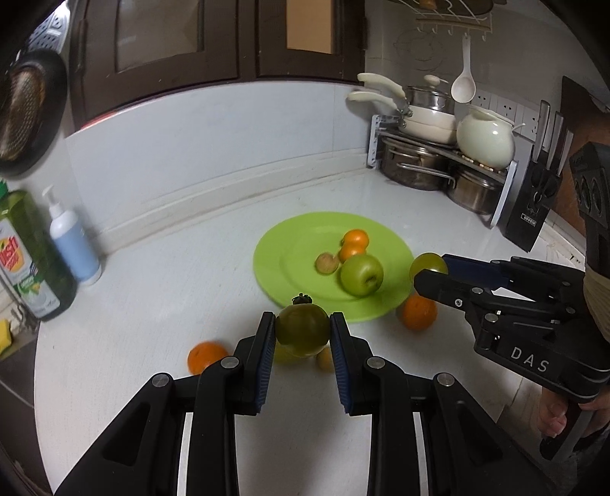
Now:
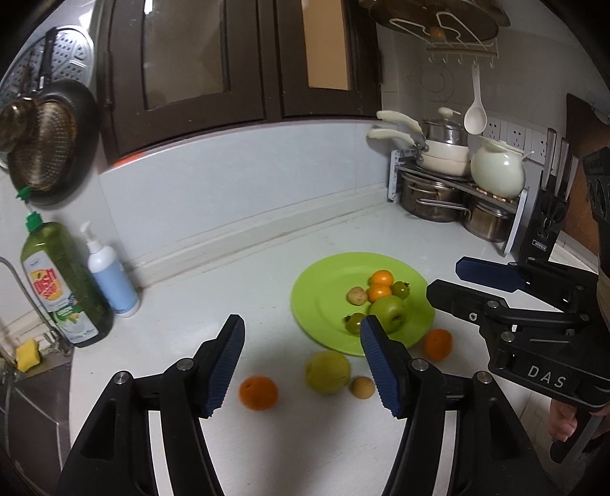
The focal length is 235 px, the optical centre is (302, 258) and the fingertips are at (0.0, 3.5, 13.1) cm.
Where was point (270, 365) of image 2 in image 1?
[225, 329]
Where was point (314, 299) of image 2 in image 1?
[279, 259]
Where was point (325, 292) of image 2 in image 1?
[293, 253]
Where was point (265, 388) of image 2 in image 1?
[215, 355]
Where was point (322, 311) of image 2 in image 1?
[288, 272]
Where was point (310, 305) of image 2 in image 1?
[274, 265]
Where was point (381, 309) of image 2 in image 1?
[353, 268]
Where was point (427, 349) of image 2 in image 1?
[407, 317]
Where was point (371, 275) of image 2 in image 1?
[344, 235]
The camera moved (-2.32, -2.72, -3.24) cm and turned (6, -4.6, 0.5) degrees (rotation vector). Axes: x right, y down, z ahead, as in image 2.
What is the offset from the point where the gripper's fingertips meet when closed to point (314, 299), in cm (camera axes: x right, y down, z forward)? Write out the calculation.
Same point in image 1: (279, 259)
Lens distortion: small
Without the rotation = (279, 259) rotated by (-6, 4.6, -0.5) degrees = (298, 284)
Shift in x = 298 - 314 = -16 px
Pixels from centre = 298 - 302 = -4 px
Depth = (focal length * move right - pixels from centre * move ahead) / shift = (235 * (-2.32) - (-4) * (-3.24)) / (-16) = (-545.2 - 12.96) / (-16) = -558.16 / (-16) = 34.9 cm
Right of the camera = (x - centre x) * depth / focal length = (314 - 302) * 34.9 / 235 = 1.8 cm
Down from the camera = (y - centre y) * depth / focal length = (299 - 258) * 34.9 / 235 = 6.1 cm
From the fingertips = (right, down, depth) - fingertips = (1.8, 6.1, 34.9) - (0.0, 3.5, 13.1) = (1.8, 2.6, 21.8) cm
Between the fingers? no
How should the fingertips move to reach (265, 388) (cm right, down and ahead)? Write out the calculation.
Same point in image 1: (215, 355)
Lens distortion: too large to triangulate
Depth: about 21.3 cm
Right of the camera: about -3.8 cm
Down from the camera: about 13.4 cm
From the fingertips = (right, down, depth) - fingertips = (-3.8, 13.4, 21.3) - (0.0, 3.5, 13.1) = (-3.8, 9.9, 8.2) cm
Between the fingers? no
